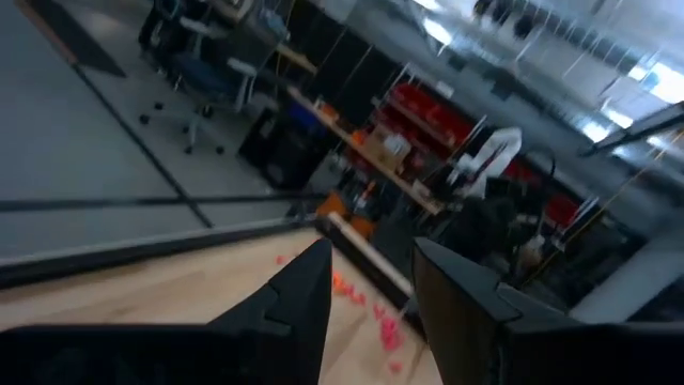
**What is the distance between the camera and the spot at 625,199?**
~12.9 feet

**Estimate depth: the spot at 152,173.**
~7.1 feet

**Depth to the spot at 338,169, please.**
~13.2 feet

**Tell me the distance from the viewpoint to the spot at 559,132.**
~13.3 feet

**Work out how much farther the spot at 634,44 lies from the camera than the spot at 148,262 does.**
~8.8 feet

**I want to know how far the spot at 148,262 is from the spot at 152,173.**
~6.3 feet

